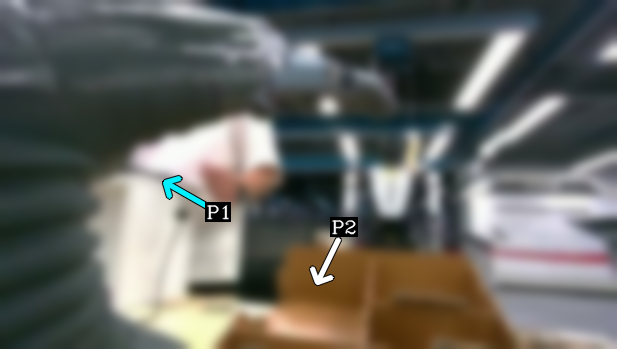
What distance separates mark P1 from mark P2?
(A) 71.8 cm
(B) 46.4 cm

(B) 46.4 cm

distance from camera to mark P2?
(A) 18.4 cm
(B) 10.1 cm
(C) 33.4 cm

(C) 33.4 cm

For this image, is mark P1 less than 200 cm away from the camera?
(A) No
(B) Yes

(B) Yes

